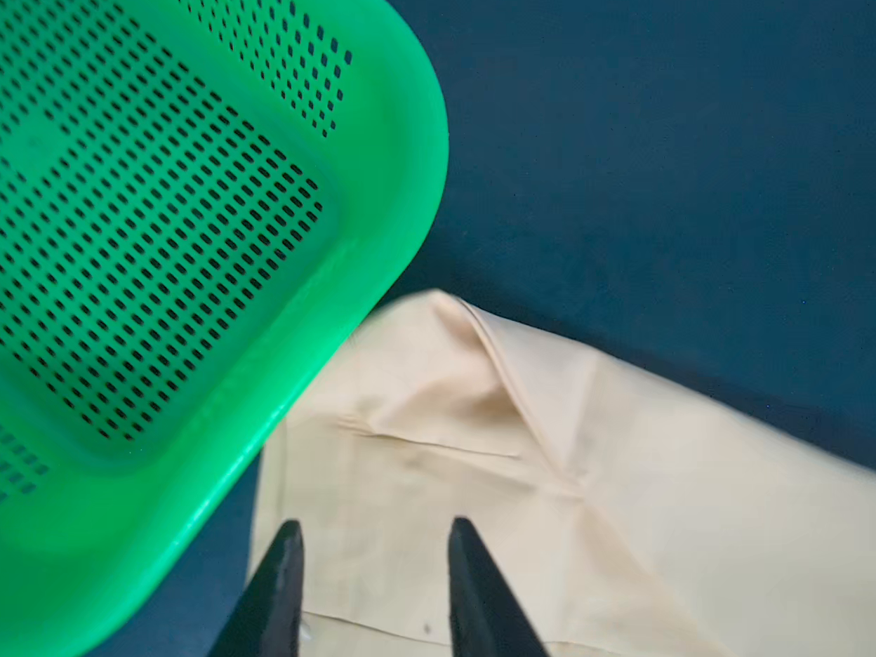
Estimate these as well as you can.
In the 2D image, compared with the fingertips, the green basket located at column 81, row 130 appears higher.
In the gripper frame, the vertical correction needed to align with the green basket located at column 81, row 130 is 4.3 cm up.
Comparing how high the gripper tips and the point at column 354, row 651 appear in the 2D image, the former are higher.
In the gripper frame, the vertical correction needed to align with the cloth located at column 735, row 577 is 16.3 cm down.
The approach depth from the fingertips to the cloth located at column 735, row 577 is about 10.1 cm.
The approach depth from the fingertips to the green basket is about 21.1 cm.
